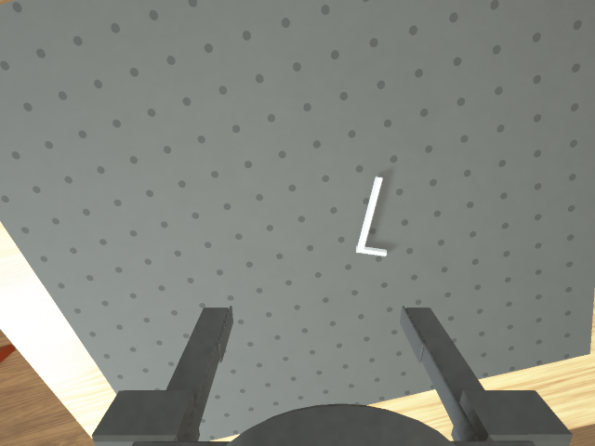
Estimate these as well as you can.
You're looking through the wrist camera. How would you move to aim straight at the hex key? The planar move that aligns the end effector with the hex key is 4.8cm right and 0.5cm up.
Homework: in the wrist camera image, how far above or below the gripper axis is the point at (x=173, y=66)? The vertical component of the point at (x=173, y=66)'s offset from the gripper axis, in the wrist image, is 11.6cm up.
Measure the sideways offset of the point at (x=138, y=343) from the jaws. Laterally, the point at (x=138, y=343) lies away from the gripper tips by 15.7cm left.
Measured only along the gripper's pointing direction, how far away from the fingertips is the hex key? The fingertips would come level with the hex key after a forward move of 10.9cm.
